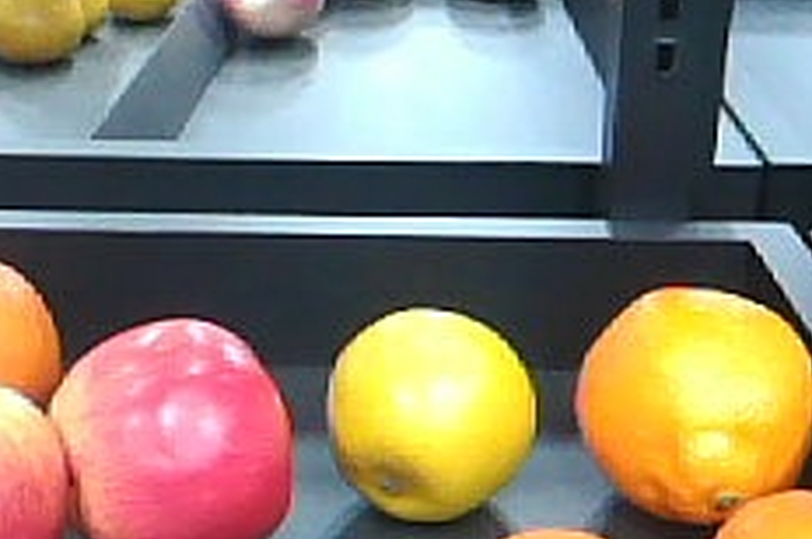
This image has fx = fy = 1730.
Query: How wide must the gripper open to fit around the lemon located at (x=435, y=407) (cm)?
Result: 7.9 centimetres
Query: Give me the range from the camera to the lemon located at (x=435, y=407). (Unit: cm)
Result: 65.5 centimetres
